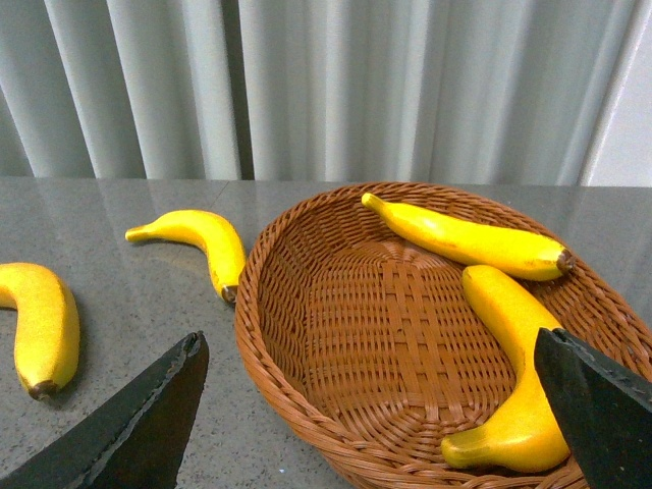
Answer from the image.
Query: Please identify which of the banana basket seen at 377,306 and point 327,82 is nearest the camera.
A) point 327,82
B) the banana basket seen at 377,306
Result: B
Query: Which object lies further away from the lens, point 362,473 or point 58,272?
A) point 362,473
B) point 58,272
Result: B
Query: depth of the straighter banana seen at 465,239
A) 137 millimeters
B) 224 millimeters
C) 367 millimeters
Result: C
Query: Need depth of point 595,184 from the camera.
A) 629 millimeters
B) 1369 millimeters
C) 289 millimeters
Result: A
